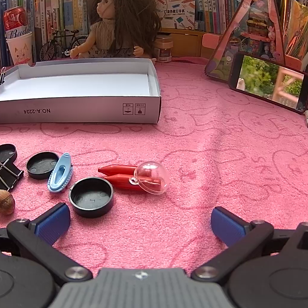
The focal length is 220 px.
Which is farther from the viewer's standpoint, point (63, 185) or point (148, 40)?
point (148, 40)

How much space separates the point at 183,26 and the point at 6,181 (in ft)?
1.91

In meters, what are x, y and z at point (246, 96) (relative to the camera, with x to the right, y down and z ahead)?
(0.178, -0.110, 0.392)

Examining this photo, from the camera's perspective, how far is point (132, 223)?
15.2 centimetres

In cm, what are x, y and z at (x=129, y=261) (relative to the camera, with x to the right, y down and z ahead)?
(-1.5, 6.7, 12.8)

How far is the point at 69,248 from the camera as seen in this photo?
13.0 cm

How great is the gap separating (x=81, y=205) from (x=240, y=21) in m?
0.43

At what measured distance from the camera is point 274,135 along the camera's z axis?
0.27m

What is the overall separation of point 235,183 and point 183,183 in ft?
0.16

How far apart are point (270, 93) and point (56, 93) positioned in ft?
1.27

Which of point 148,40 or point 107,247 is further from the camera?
point 148,40

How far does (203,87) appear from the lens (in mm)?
401

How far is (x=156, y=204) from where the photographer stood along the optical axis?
0.553 ft

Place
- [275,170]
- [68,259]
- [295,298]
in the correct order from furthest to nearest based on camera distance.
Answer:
[275,170] > [68,259] > [295,298]

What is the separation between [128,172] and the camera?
0.597ft

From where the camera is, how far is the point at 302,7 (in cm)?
45.6

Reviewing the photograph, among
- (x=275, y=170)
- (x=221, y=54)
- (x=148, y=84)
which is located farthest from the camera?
(x=221, y=54)

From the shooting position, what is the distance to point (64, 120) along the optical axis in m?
0.26

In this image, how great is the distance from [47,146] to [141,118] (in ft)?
0.37

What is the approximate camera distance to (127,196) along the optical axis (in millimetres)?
173

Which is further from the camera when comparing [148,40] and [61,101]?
[148,40]

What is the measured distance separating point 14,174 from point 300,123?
1.357 feet

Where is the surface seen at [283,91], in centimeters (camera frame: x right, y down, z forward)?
(24.7, -11.8, 36.1)
